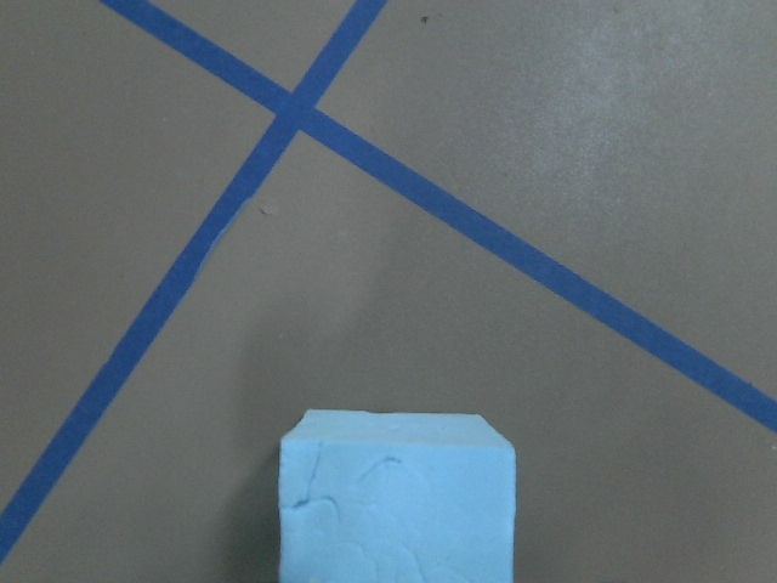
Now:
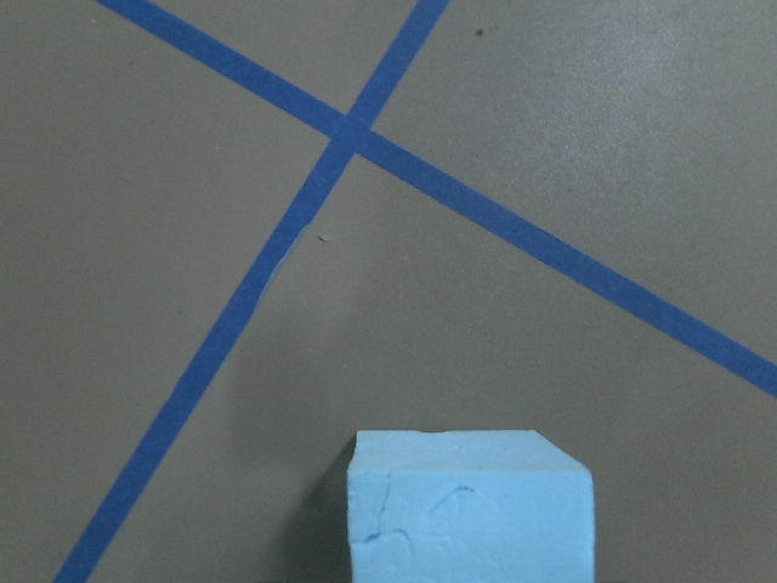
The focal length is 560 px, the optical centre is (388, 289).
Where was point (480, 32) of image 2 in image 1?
[424, 19]
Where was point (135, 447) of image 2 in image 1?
[71, 408]
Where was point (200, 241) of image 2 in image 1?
[144, 209]
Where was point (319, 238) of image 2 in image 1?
[262, 211]
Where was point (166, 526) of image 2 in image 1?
[100, 486]
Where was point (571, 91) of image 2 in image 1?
[510, 80]
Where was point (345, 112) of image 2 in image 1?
[291, 89]
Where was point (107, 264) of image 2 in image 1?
[51, 228]
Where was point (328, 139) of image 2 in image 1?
[273, 115]
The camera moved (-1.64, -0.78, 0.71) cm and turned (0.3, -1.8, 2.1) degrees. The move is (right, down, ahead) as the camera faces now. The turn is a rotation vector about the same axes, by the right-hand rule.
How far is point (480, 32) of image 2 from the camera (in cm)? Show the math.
Same point in image 1: (424, 19)
Lens distortion: small
Corrected for the turn = (424, 19) rotated by (-0.3, 1.8, -2.1) degrees = (432, 21)
Disparity in x = 432 - 480 = -48 px
Pixels from centre = 432 - 388 = 44 px
Depth = (focal length * move right - pixels from centre * move ahead) / disparity = (560 * (-1.64) - 44 * 0.71) / (-48) = (-918.4 - 31.24) / (-48) = -949.64 / (-48) = 19.8 cm
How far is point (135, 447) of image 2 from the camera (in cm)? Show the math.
Same point in image 1: (71, 408)
Lens distortion: small
Corrected for the turn = (71, 408) rotated by (-0.3, 1.8, -2.1) degrees = (98, 420)
Disparity in x = 98 - 135 = -37 px
Pixels from centre = 98 - 388 = -290 px
Depth = (focal length * move right - pixels from centre * move ahead) / disparity = (560 * (-1.64) - (-290) * 0.71) / (-37) = (-918.4 - (-205.9)) / (-37) = -712.5 / (-37) = 19.3 cm
